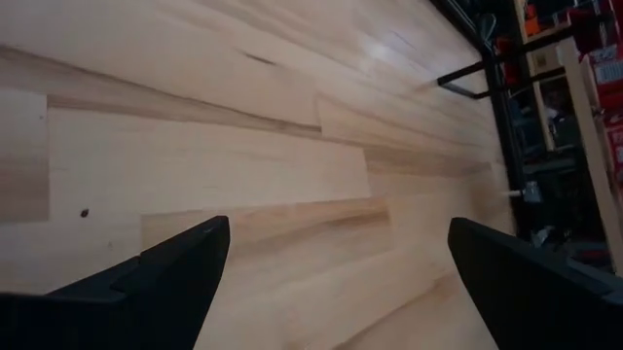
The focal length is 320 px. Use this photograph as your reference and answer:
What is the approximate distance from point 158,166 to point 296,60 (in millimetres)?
128

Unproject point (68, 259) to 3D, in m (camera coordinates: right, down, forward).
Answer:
(-0.087, 0.029, 0.111)

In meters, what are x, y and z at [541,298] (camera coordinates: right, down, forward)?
(0.051, 0.027, 0.070)

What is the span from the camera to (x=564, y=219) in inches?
23.36

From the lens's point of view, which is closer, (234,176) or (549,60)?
(234,176)

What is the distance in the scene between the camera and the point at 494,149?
62.7 cm

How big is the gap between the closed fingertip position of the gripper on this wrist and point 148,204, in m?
0.085

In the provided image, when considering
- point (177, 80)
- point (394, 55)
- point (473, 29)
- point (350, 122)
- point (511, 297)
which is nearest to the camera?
point (511, 297)

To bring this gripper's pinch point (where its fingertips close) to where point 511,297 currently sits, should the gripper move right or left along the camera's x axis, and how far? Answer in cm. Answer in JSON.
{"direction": "right", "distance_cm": 4.0}

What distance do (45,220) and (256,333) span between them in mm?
106

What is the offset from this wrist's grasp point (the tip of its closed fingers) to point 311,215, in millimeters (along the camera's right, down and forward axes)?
(-12, 5, 97)

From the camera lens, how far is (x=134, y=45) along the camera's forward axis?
0.141 meters

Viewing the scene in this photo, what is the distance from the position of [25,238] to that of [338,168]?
177mm

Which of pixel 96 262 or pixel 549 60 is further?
pixel 549 60

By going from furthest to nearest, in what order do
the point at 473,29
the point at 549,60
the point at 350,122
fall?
the point at 549,60
the point at 473,29
the point at 350,122

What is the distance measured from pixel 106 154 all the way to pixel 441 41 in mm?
505

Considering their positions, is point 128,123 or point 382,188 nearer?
point 128,123

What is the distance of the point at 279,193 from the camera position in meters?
0.190

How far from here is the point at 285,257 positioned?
0.185 m

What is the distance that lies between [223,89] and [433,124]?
30.3cm

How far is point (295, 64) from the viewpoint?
22.2cm

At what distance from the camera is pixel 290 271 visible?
0.607 feet

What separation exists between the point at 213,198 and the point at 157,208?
0.028m

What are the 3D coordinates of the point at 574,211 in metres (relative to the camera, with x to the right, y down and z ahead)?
(0.490, 0.063, 0.585)

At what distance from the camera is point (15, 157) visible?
105 mm

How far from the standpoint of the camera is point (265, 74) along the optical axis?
0.652 feet

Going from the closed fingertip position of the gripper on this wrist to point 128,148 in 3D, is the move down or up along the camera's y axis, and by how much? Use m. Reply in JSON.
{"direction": "up", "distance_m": 0.032}
